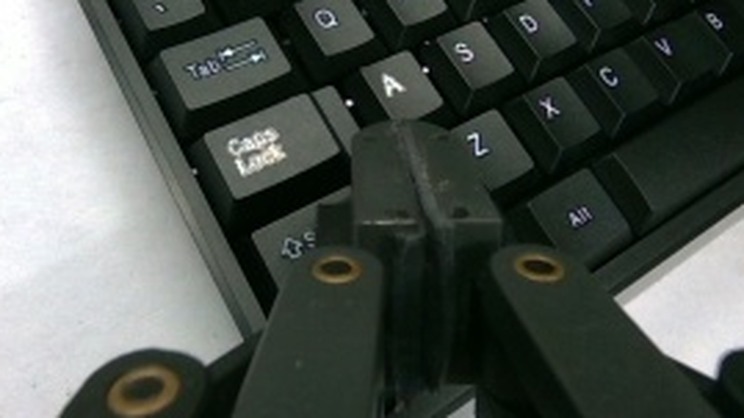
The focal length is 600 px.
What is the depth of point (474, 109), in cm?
12.4
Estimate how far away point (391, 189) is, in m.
0.08
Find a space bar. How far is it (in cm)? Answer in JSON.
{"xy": [676, 161], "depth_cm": 12.6}
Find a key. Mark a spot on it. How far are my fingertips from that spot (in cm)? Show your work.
Where the fingertips would meet: pixel (402, 170), depth ≈ 11.4 cm
Key: pixel (266, 161), depth ≈ 10.8 cm
Forward = object depth - fingertip depth = 10.8 - 11.4 = -0.6 cm
Right of the fingertips ≈ -2.5 cm
Down from the fingertips ≈ -0.2 cm
Distance = √(forward² + right² + down²) = √((-0.6)² + (-2.5)² + (-0.2)²) = 2.6 cm
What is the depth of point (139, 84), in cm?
11.4
